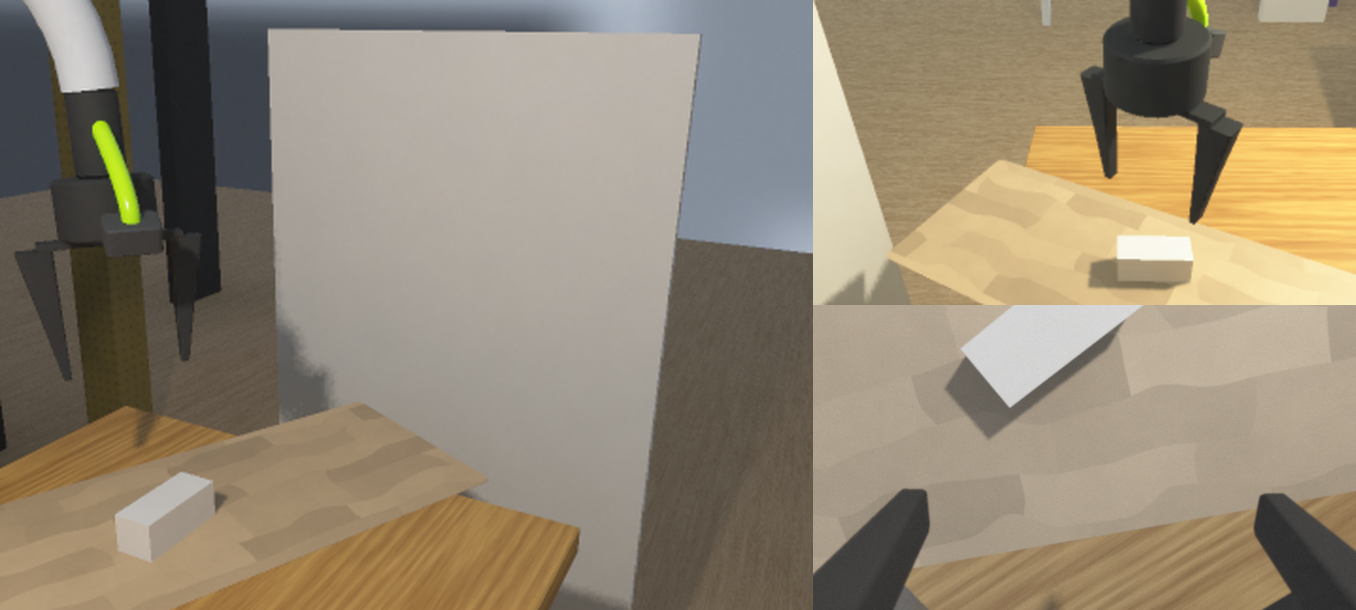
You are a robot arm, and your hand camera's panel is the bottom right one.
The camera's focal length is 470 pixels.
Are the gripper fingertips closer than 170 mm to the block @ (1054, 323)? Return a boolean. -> true
